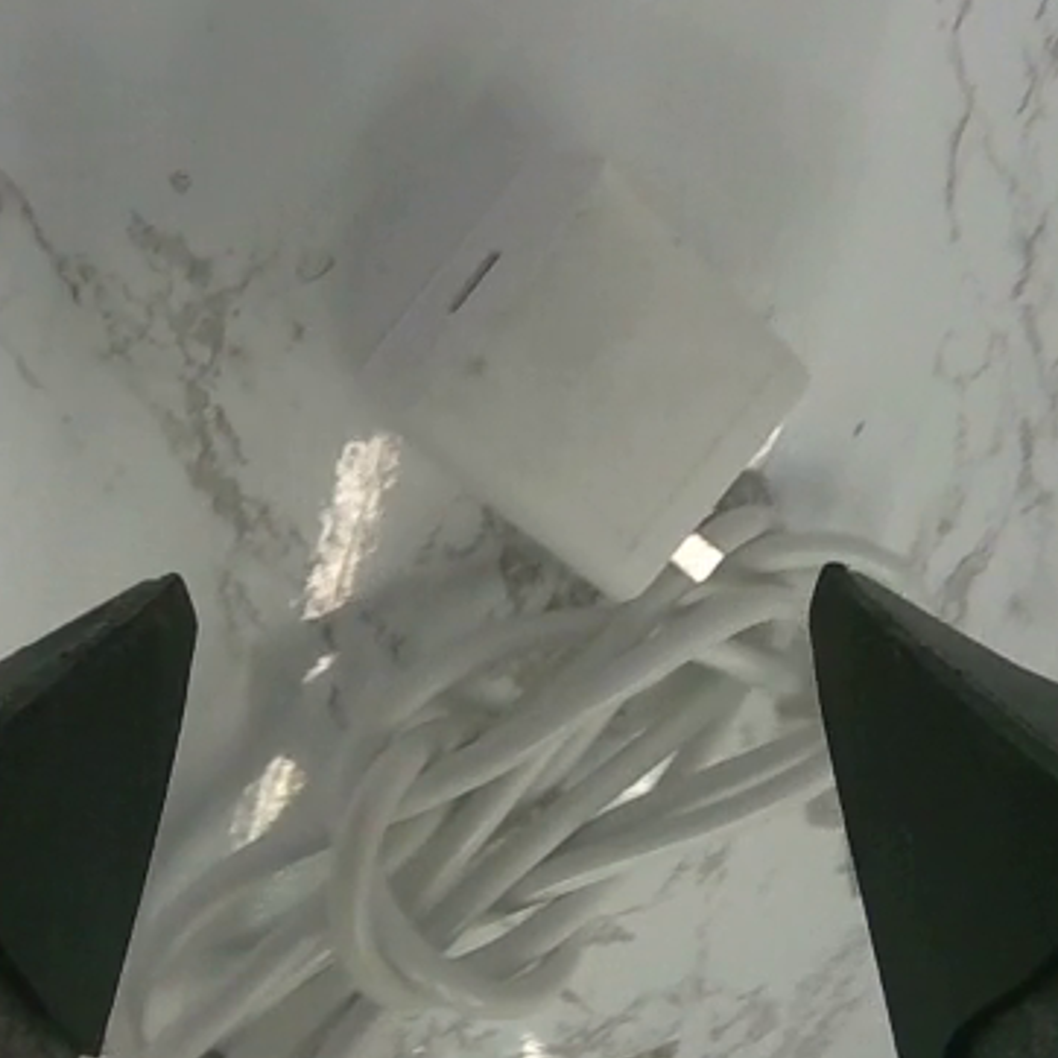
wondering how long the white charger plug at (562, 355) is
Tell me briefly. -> It's 0.074 m long.
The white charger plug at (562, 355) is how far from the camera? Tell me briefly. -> It's about 0.180 m away.
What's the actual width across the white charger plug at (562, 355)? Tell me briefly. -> 0.050 m or so.
